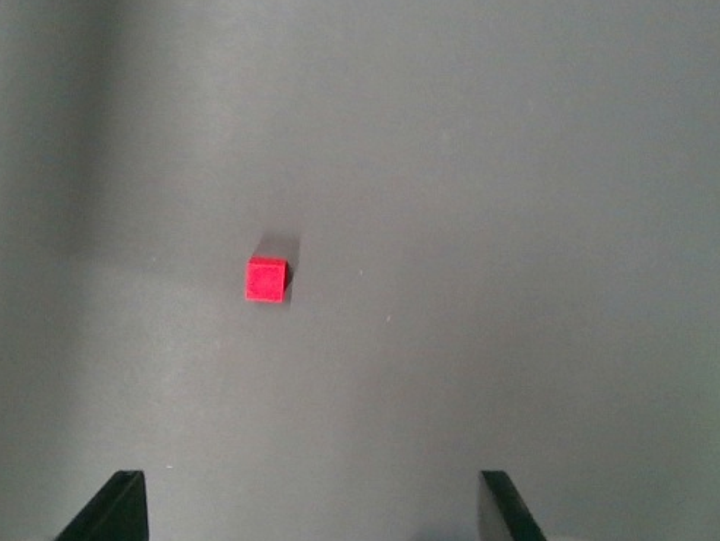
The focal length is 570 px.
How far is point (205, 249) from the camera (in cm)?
56.4
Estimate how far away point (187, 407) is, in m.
0.61
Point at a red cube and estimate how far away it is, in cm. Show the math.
Position in the image: (265, 287)
Edges: (264, 302), (267, 258)
Span in pixels = √((267 − 264)² + (302 − 258)²) = 44 px
Physical span ≈ 4.2 cm
Distance = focal length × physical span ÷ span in pixels = 570 × 4.2 ÷ 44 = 54.4 cm
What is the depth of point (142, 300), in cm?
57.4
